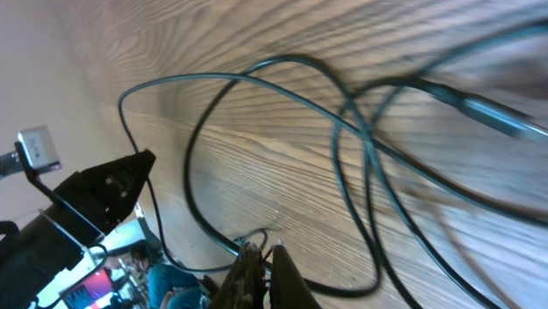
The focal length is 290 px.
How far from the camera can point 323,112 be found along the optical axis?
0.654 ft

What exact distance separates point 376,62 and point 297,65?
6.0 centimetres

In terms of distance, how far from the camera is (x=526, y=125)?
115 mm

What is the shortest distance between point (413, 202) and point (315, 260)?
0.136 m

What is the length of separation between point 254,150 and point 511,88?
0.205 m

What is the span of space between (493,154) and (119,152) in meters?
0.877

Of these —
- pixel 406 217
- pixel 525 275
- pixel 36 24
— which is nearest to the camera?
pixel 525 275

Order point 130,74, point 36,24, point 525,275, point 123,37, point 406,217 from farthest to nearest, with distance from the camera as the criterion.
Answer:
1. point 36,24
2. point 130,74
3. point 123,37
4. point 406,217
5. point 525,275

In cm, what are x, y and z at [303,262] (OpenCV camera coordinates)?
(3.1, 11.3, 29.8)

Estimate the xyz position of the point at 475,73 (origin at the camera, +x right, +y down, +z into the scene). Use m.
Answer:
(0.090, -0.036, 0.127)

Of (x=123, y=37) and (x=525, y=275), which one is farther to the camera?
(x=123, y=37)

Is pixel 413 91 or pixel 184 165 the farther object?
pixel 184 165

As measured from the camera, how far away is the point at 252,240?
1.213 feet

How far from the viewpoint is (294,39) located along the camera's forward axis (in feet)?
0.639

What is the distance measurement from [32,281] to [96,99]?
63.1 cm

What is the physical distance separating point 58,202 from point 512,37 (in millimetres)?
357

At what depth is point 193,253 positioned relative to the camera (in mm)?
630

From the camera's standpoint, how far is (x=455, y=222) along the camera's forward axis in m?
0.161

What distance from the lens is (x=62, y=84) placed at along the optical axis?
768mm

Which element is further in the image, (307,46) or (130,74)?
(130,74)

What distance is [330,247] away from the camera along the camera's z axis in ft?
0.836

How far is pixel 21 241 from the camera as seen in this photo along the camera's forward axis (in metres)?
0.259

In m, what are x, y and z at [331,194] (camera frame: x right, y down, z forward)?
(0.045, 0.031, 0.227)
